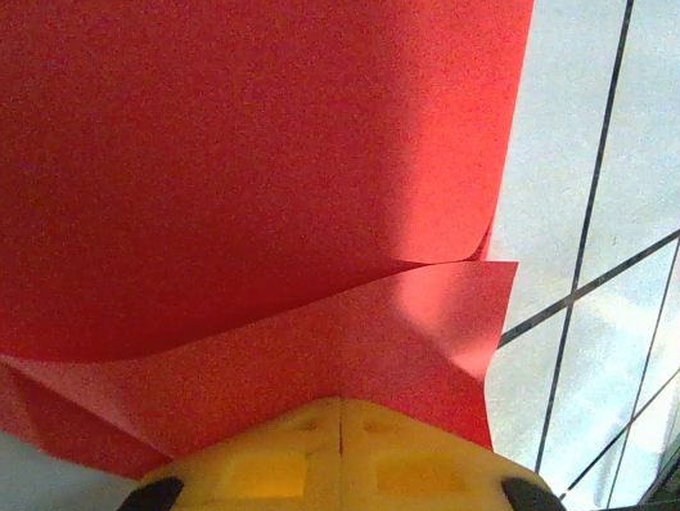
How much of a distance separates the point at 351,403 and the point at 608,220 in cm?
11.4

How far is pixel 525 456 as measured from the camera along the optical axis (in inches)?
6.70

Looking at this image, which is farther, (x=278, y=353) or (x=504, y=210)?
(x=504, y=210)

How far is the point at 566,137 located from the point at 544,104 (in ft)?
0.052

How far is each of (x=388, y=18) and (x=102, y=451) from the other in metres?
0.072

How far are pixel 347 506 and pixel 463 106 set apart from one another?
6.9 cm

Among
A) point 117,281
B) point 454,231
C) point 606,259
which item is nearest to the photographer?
point 117,281

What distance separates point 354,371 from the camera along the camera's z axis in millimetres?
94

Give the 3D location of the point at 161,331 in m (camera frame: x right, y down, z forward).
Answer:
(-0.023, 0.010, 0.066)

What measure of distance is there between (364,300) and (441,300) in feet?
0.073

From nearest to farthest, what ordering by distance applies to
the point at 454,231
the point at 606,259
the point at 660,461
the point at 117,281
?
the point at 117,281
the point at 454,231
the point at 606,259
the point at 660,461

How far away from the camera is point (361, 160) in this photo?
80 mm

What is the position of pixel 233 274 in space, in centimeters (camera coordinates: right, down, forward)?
(-1.5, 0.3, 7.1)

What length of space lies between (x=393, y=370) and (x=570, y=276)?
77mm

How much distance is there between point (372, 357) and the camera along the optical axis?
9.6 cm

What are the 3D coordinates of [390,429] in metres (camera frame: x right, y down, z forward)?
(0.008, 0.027, 0.079)

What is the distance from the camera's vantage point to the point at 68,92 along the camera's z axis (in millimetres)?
50

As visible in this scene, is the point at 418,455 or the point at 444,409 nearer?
the point at 418,455

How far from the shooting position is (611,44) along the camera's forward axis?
0.126 metres

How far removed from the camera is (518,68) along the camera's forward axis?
101mm

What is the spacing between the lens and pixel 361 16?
7.1 centimetres

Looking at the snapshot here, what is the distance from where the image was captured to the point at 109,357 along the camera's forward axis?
0.205ft
